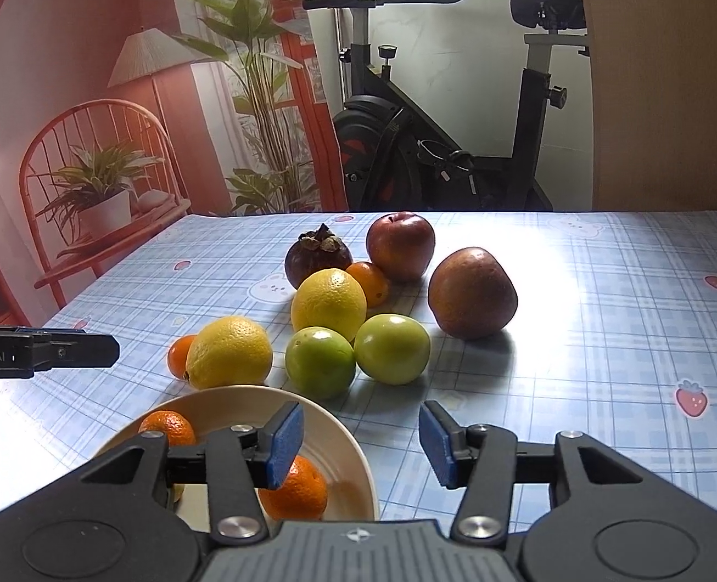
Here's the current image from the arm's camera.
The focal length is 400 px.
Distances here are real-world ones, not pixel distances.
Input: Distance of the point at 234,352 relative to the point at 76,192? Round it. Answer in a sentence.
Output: Between the point at 76,192 and the point at 234,352, the distance is 86 cm.
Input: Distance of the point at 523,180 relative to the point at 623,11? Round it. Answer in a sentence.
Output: Between the point at 623,11 and the point at 523,180, the distance is 61 cm.
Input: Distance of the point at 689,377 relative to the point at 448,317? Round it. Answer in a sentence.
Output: Between the point at 448,317 and the point at 689,377, the distance is 18 cm.
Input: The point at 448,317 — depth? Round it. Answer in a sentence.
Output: Seen from the camera, the point at 448,317 lies at a depth of 27 cm.
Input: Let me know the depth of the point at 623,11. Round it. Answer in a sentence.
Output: Relative to the camera, the point at 623,11 sits at a depth of 35 cm.
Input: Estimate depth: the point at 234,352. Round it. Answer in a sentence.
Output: The point at 234,352 appears at a camera distance of 26 cm.
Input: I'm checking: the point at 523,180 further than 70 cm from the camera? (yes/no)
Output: Yes.
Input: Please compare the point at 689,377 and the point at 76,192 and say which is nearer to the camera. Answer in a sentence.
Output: Of the two, the point at 689,377 and the point at 76,192, the one nearest the camera is the point at 689,377.
